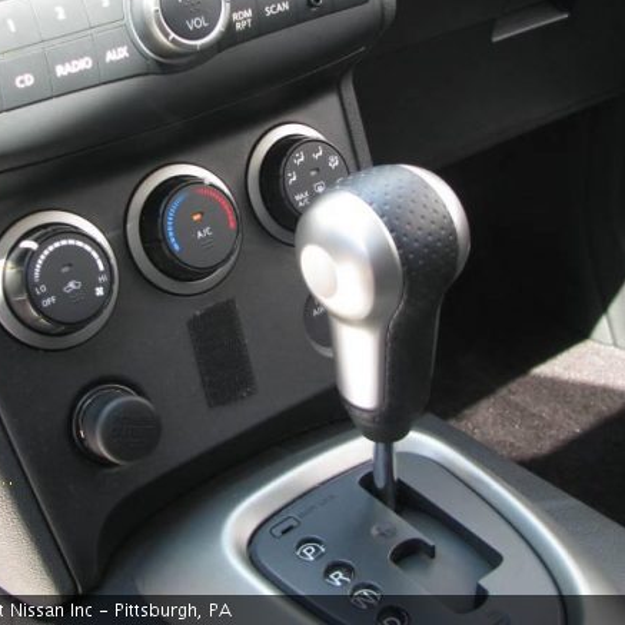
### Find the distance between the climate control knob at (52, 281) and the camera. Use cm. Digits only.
74.5

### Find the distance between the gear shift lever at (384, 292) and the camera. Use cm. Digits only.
66.9

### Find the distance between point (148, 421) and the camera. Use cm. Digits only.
77.1

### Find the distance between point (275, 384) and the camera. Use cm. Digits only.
82.9

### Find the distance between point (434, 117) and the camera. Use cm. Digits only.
112.7

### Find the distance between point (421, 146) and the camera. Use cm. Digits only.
112.9

